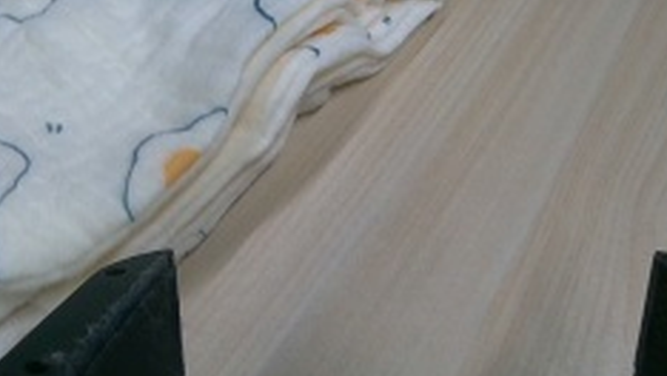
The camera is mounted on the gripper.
- If you measured from the camera, how much farther would the spot at x=277, y=98 be than the spot at x=163, y=297 in mm? Answer in JSON.
- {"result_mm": 57}
- Give me the range from the camera to the cloth @ x=41, y=78. [mm] Answer in JSON.
- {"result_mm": 149}
- Checking: how far is the spot at x=295, y=237 from my camera right now in mm? Answer in JSON.
- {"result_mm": 141}
- As seen in the photo, which lies farther from the camera: the spot at x=220, y=172 or the spot at x=642, y=89? Answer in JSON.
- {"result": "spot at x=642, y=89"}
- Which of the spot at x=457, y=203 and the spot at x=323, y=329 is at the front, depth-wise? Answer in JSON.
- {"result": "spot at x=323, y=329"}
- What is the distance between the cloth @ x=41, y=78 and the spot at x=323, y=329, measured point to point in mm? Answer in JSON.
- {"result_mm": 88}
